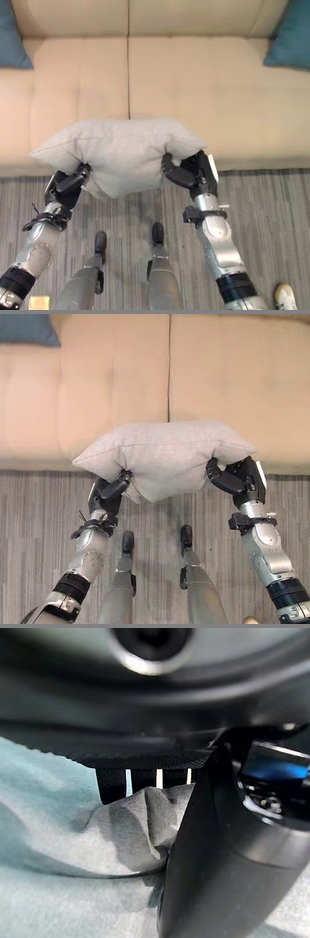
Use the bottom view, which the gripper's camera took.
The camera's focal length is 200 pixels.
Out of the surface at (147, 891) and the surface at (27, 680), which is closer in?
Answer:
the surface at (27, 680)
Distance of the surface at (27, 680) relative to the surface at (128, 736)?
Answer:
27 millimetres
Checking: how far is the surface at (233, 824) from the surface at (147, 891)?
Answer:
53 millimetres
